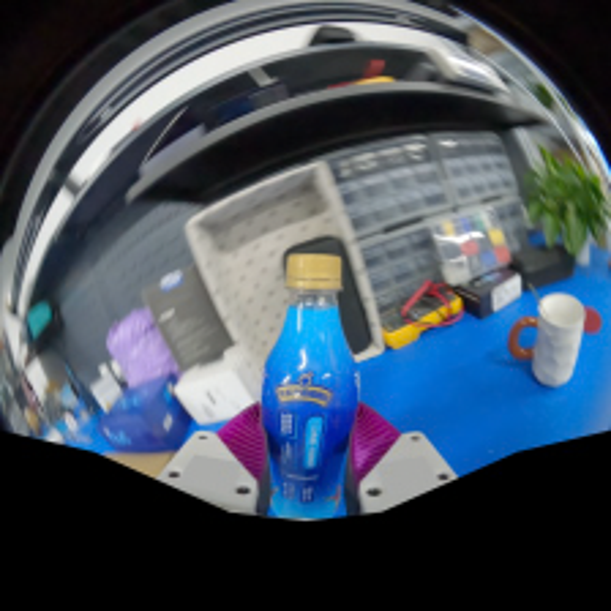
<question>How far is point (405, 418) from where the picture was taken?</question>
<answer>25.7 centimeters</answer>
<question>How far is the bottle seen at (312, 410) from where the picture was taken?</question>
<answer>9.9 centimeters</answer>
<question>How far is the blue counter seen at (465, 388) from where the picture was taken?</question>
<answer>24.9 centimeters</answer>
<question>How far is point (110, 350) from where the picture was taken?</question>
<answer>44.8 centimeters</answer>
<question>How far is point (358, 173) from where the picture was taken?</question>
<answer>40.5 centimeters</answer>
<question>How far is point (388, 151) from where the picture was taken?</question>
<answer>38.5 centimeters</answer>
